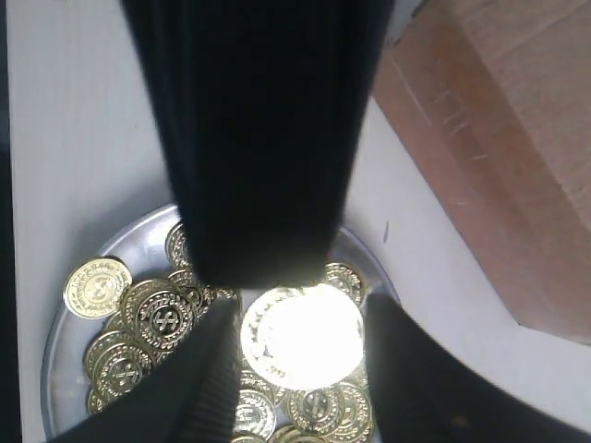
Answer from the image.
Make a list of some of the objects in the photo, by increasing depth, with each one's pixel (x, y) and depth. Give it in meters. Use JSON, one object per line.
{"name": "brown cardboard box", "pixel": [490, 100], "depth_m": 0.202}
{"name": "round metal tray", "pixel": [65, 385], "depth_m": 0.249}

